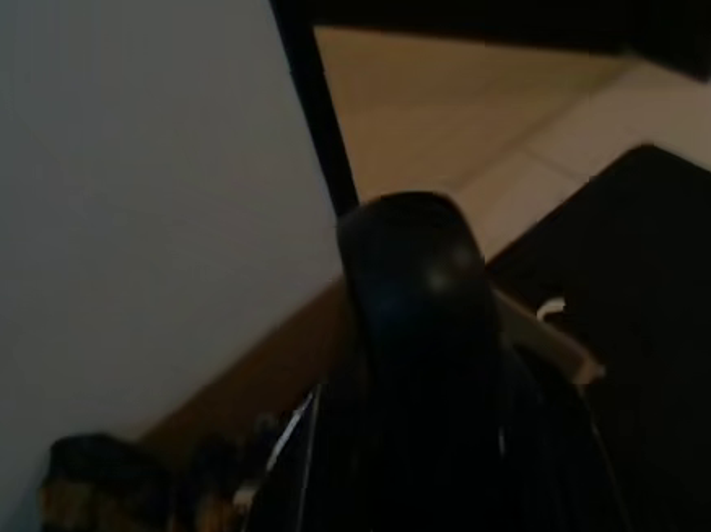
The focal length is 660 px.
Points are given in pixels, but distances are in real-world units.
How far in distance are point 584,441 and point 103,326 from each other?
0.570 meters

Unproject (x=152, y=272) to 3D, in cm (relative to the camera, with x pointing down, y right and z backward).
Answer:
(0.5, -18.0, -58.9)

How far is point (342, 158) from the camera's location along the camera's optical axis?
660 millimetres

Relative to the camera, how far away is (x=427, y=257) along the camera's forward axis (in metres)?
0.077

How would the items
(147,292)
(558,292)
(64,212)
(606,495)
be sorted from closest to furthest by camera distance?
(606,495)
(64,212)
(147,292)
(558,292)

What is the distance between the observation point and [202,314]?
0.653 m

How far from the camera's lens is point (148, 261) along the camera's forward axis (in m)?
0.580

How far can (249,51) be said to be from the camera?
53.0cm

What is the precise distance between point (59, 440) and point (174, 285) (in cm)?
18.0

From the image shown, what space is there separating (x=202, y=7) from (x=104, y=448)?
1.325 ft

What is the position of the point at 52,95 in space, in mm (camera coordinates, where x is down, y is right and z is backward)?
(-118, -208, -454)

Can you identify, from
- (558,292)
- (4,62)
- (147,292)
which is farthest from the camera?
(558,292)

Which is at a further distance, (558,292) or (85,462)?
(558,292)

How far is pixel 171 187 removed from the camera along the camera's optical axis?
55.3cm

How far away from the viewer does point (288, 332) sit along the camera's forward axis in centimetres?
73.2

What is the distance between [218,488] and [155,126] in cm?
31.5

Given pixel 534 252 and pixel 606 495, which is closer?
pixel 606 495

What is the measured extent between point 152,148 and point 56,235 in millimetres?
98

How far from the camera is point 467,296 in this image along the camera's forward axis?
0.077 m

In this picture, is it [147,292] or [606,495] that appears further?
[147,292]

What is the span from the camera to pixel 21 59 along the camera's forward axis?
1.411 ft

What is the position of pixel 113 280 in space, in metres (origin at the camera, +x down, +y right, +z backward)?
(0.012, -0.206, -0.566)

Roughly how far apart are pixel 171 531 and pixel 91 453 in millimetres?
118
